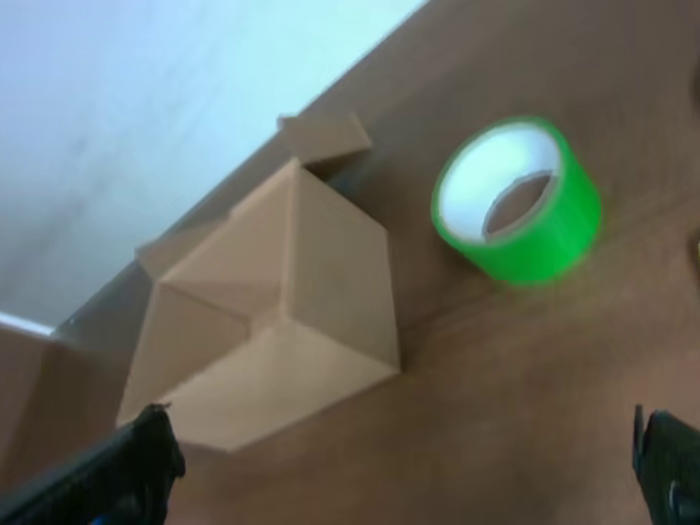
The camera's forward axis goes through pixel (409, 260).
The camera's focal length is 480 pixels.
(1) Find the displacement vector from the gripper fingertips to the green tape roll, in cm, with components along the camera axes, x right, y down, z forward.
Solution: (6.9, -10.5, 21.0)
